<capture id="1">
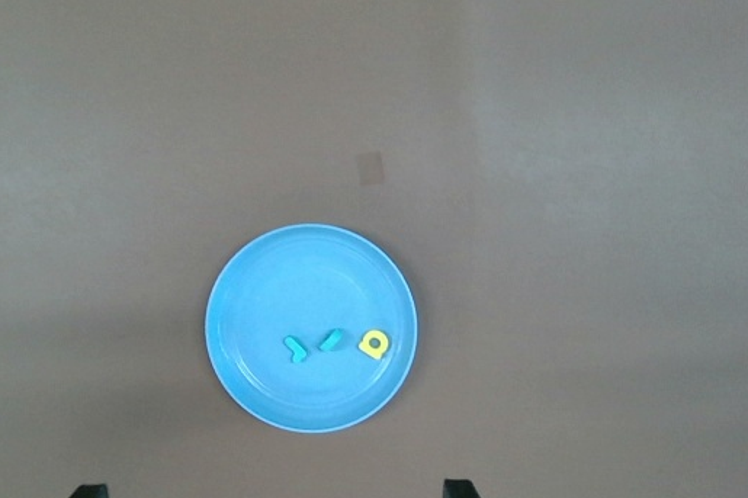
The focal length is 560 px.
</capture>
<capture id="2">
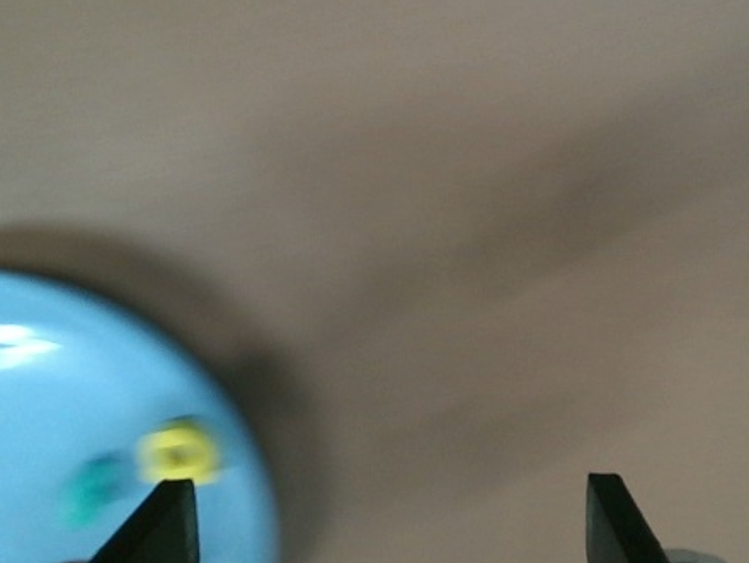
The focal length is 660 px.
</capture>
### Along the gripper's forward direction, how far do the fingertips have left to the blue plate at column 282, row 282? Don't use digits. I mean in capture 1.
Thirty-eight centimetres.

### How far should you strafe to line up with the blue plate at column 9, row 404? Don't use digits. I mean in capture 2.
Sixteen centimetres to the left.

